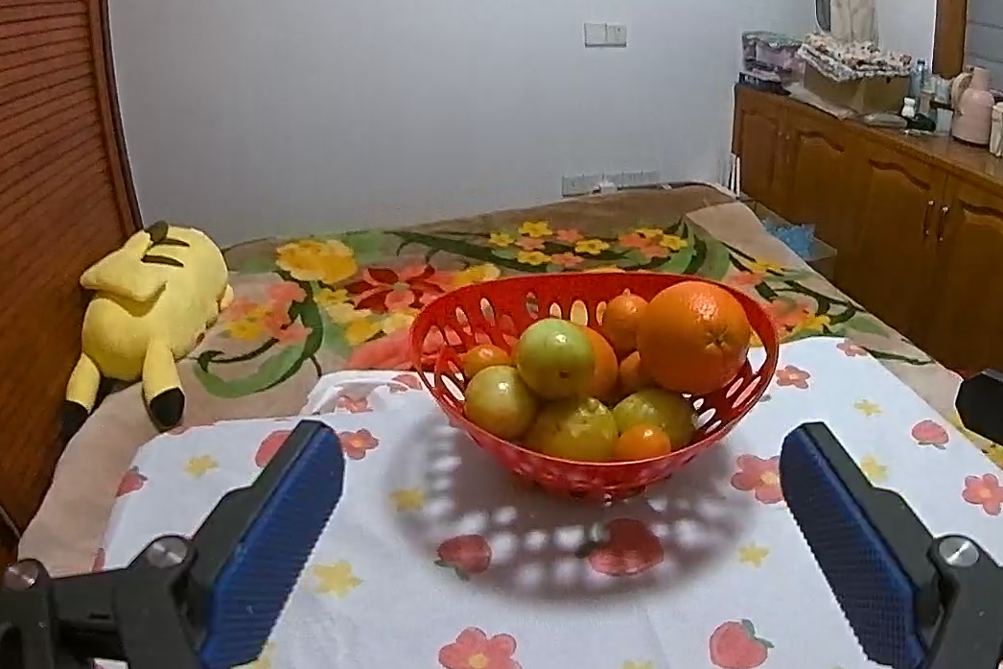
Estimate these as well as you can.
Prompt: Panning which way, left or right, would be sensible if you want the yellow plush toy centred in the shot?
Response: left

Prompt: Suppose the yellow plush toy gets packed so it sits right over the green apple. In the photo, does the yellow plush toy move right or left?
Response: right

